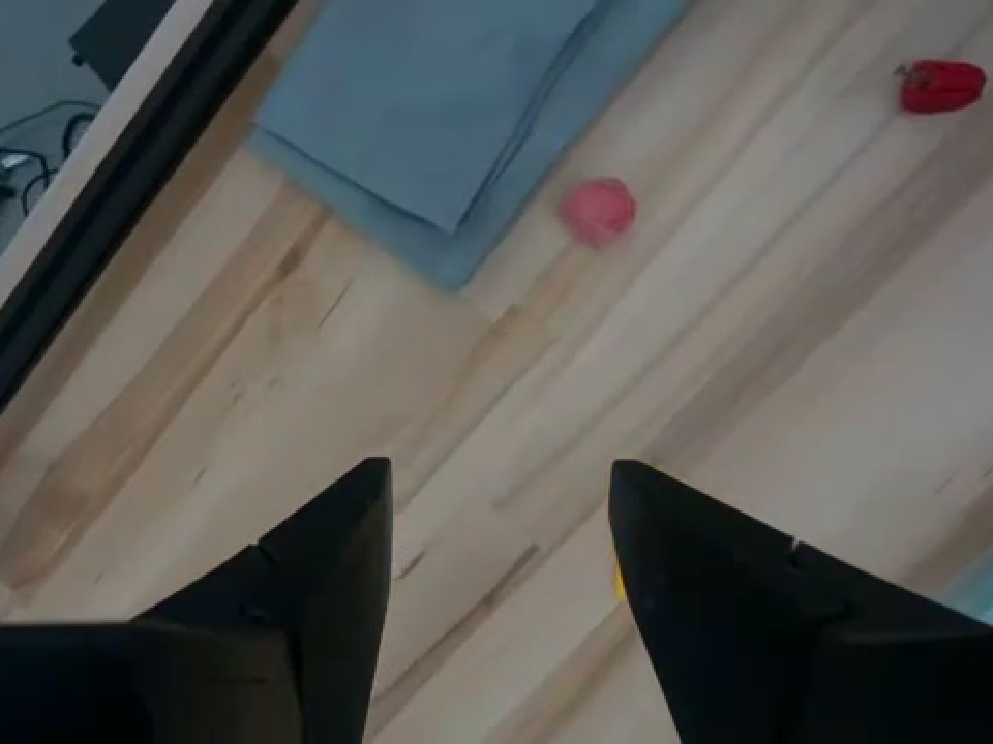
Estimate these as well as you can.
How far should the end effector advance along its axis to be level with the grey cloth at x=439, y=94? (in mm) around 202 millimetres
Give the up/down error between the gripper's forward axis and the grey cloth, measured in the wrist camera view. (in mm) up by 72 millimetres
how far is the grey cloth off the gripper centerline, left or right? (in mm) left by 12 millimetres
